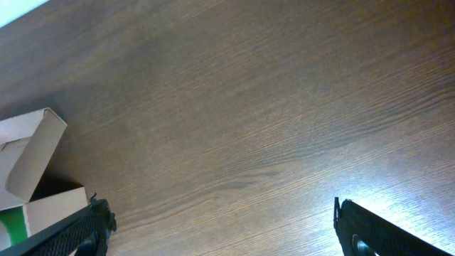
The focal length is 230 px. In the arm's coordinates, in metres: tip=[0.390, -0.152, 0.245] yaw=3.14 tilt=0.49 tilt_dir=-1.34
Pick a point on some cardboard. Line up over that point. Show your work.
Cardboard: at (27, 157)
Where the gripper would land: (246, 158)
Error right in the image ~ -0.279 m
Error up in the image ~ 0.004 m
Image right, in the arm's axes = (cos(yaw), sin(yaw)) = (cos(3.14), sin(3.14)) = (-1.000, 0.002)
Image up, in the arm's axes = (-sin(yaw), cos(yaw)) = (-0.002, -1.000)
Move = error right * image right + error up * image up = -0.279 * (-1.000, 0.002) + 0.004 * (-0.002, -1.000) = (0.279, -0.005) m
New position = tip + move = (0.390, -0.152) + (0.279, -0.005) = (0.669, -0.157) m
Distance to move = sqrt(0.279**2 + (-0.005)**2) = 0.279 m
Already lined up (within 0.02 m)? 0.279 >= 0.02, so no
